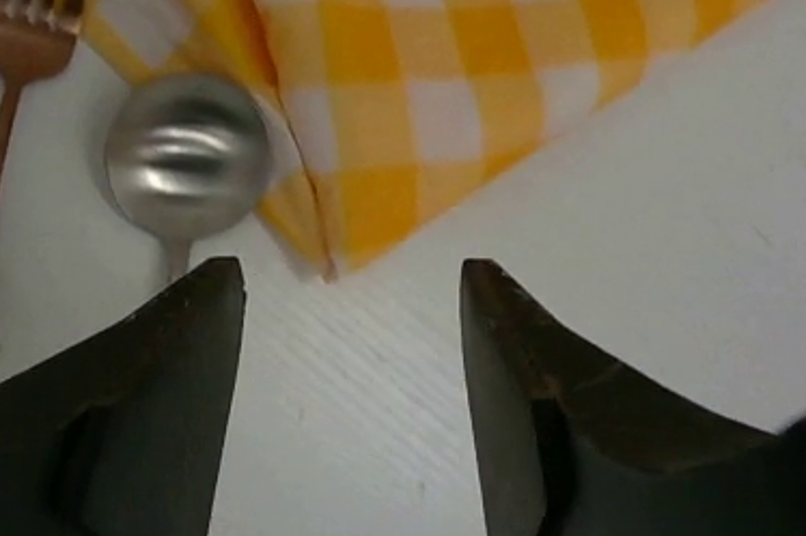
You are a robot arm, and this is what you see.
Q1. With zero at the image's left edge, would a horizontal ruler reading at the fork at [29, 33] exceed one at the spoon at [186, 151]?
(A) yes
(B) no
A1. B

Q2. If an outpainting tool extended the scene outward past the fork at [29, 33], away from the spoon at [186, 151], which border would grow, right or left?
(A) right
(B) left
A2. B

